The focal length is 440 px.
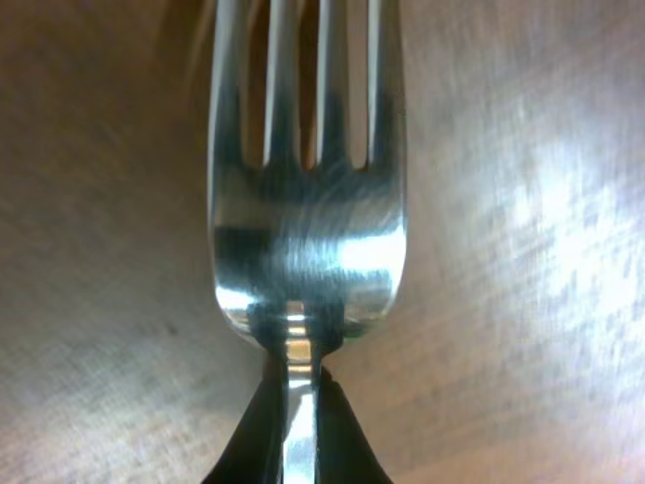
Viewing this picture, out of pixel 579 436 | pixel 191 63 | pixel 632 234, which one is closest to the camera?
pixel 191 63

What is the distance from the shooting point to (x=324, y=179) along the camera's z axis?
0.06m

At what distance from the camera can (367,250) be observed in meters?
0.07

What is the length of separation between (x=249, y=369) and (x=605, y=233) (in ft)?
0.24

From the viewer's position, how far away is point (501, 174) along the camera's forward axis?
73mm

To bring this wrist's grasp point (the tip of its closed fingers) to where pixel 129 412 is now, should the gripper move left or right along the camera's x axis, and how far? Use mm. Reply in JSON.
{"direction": "left", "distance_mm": 37}

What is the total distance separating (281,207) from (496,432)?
0.08 m

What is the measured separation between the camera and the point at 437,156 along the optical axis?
7.1cm

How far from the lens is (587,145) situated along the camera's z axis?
0.07m

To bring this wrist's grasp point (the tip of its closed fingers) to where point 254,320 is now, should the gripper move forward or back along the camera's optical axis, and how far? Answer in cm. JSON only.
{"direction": "back", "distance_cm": 2.4}

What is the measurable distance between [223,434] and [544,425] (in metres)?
0.08

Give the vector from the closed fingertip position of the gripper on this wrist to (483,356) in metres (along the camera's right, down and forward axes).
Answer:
(0.040, -0.010, 0.000)

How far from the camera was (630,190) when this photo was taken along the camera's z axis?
0.08 metres

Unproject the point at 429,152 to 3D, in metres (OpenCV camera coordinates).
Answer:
(0.017, -0.014, 0.070)

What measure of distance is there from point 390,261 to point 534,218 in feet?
0.09

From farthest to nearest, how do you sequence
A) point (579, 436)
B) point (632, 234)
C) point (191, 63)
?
point (579, 436) > point (632, 234) > point (191, 63)

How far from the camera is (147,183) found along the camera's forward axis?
6.8cm

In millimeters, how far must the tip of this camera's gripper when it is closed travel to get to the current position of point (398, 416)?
25

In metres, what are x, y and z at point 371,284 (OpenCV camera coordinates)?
(0.008, 0.007, 0.071)

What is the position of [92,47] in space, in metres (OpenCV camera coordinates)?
(-0.032, -0.027, 0.058)

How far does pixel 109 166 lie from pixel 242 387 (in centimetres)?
5.3

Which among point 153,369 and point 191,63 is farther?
point 153,369

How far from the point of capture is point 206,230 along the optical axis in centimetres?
7.3

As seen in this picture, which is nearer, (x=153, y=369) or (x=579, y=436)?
(x=153, y=369)

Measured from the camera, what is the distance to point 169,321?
82 mm

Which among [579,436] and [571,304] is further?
[579,436]
